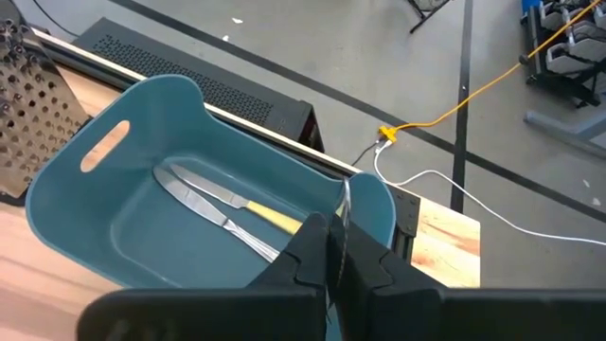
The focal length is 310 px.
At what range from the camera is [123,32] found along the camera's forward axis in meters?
0.67

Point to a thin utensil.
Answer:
(346, 203)

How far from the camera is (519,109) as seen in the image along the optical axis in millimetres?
2132

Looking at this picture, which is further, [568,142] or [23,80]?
[568,142]

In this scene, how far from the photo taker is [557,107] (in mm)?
2256

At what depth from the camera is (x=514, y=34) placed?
102.61 inches

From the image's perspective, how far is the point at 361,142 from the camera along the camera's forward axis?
162.2cm

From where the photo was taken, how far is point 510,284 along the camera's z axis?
4.755ft

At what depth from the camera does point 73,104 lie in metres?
0.34

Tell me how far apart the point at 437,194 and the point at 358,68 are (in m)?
0.89

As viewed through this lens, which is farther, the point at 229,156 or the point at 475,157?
the point at 475,157

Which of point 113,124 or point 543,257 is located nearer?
point 113,124

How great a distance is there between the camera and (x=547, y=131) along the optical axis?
2.09 metres

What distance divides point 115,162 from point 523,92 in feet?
8.95

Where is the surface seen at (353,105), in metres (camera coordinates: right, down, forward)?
(0.299, -0.374, 1.734)

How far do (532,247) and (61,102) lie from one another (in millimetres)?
1994

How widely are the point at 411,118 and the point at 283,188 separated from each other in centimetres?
161.2

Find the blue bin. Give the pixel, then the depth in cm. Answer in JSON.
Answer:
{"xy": [143, 223], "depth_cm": 34.1}

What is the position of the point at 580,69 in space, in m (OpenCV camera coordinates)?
(1.953, -0.712, 2.118)
